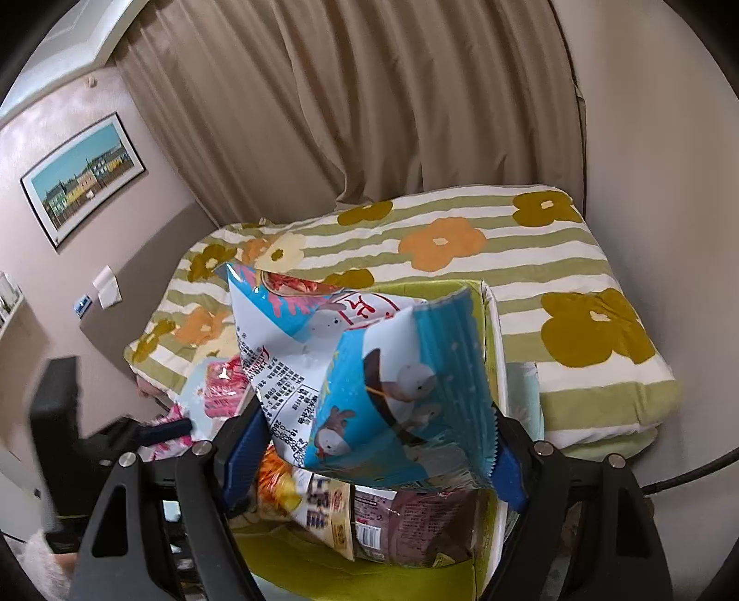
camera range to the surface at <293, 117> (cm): 111
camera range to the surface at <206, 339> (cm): 96
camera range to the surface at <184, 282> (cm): 124
